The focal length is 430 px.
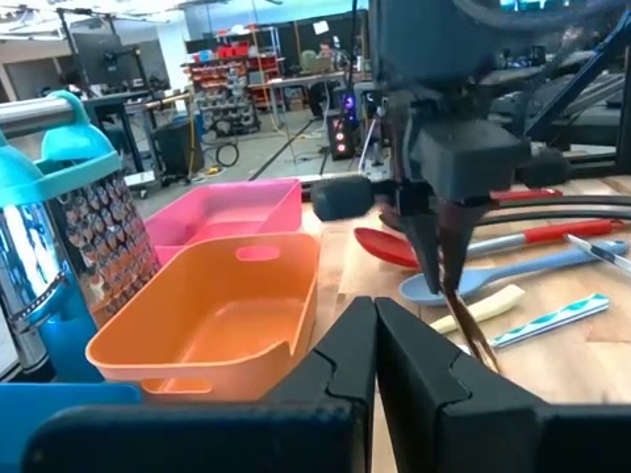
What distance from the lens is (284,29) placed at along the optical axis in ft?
13.938

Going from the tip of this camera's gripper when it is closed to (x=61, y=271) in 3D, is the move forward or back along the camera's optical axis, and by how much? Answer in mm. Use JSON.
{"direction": "forward", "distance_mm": 232}

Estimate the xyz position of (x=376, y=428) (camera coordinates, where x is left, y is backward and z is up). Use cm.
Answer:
(-3.9, -26.3, -12.1)

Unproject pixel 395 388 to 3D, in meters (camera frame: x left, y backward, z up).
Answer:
(-0.015, -0.081, -0.029)

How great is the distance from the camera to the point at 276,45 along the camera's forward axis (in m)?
4.273

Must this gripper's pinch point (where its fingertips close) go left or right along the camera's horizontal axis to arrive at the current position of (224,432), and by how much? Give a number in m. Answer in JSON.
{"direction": "left", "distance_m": 0.023}

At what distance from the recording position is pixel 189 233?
700 mm

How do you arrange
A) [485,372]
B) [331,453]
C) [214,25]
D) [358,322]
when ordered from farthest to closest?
[214,25], [358,322], [485,372], [331,453]

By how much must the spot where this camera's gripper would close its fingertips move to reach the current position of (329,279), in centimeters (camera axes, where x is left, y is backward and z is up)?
(-0.1, -38.0, -2.9)

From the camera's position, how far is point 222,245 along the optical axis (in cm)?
46.1

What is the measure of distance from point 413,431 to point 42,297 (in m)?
0.373

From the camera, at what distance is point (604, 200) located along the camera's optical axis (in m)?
0.510

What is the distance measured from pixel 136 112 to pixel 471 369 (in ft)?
13.076

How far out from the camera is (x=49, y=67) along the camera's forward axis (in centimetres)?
397.5

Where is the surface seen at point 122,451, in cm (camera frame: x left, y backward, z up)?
(1.6, -3.7, -1.8)

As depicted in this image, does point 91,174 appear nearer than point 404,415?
No

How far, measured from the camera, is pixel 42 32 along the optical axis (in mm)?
3882

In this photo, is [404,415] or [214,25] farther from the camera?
[214,25]

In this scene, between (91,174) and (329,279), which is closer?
(91,174)

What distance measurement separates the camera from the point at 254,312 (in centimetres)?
46.4

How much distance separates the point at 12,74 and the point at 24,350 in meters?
4.650

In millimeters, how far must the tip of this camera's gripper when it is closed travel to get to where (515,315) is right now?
308

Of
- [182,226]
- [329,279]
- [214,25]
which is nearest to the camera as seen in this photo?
[329,279]

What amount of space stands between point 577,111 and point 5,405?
0.858 meters

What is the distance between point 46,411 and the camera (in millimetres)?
323

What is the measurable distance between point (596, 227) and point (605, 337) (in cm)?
18.0

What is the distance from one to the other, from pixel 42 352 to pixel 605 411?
1.484ft
